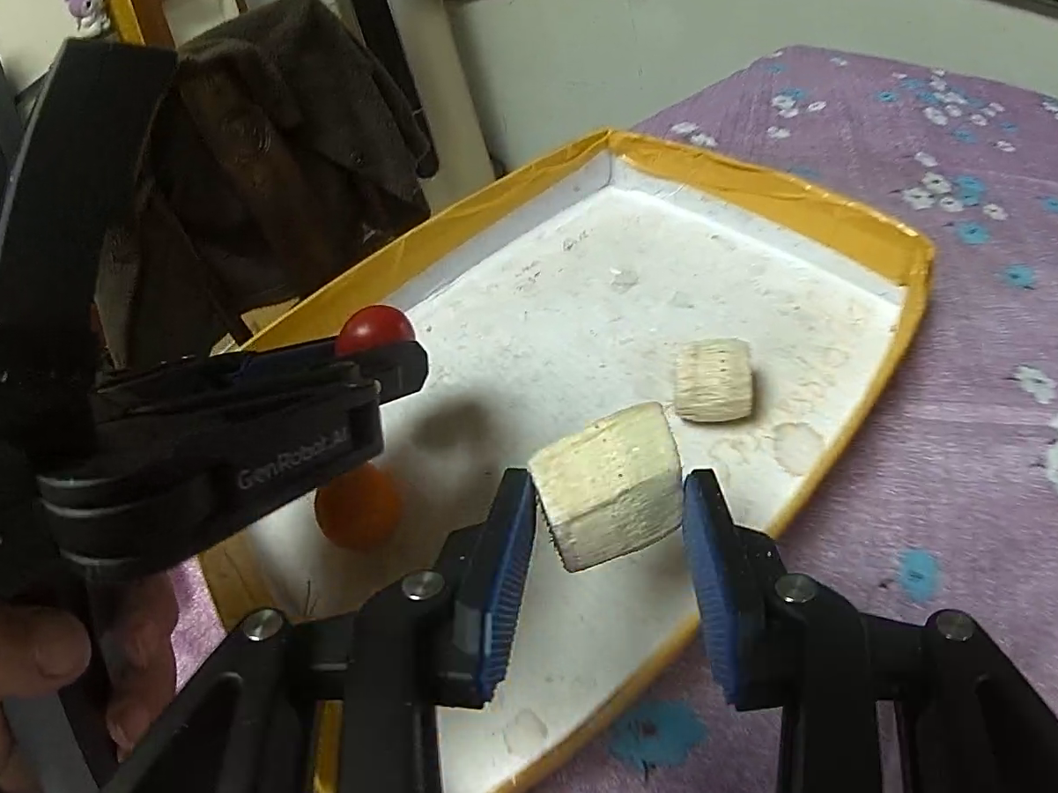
<question>If the image is covered over from the bottom upward, is the pale cut chunk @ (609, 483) hidden before the red fruit @ (373, 328)?</question>
<answer>Yes.</answer>
<question>If the wrist camera were rolled a half turn about its viewing axis before the shot, which side of the orange fruit @ (358, 507) would the pale cut chunk appear on, left or right?</question>
<answer>Left.</answer>
<question>If a sonar at the camera pinged, whose echo would come back last, the orange fruit @ (358, 507) or the pale cut chunk?</question>
<answer>The orange fruit.</answer>
<question>If a tool must reach the red fruit @ (373, 328) from the side facing the pale cut chunk, is that left or right, from the camera's view?</question>
<answer>Right.</answer>
<question>If fog creeps into the image from the bottom edge, which of the pale cut chunk or the red fruit @ (373, 328) is swallowed first?</question>
<answer>The pale cut chunk.</answer>
<question>Which direction, left or right, would you tug the orange fruit @ (358, 507) to get it farther from the middle of the image?</question>
<answer>Left.</answer>
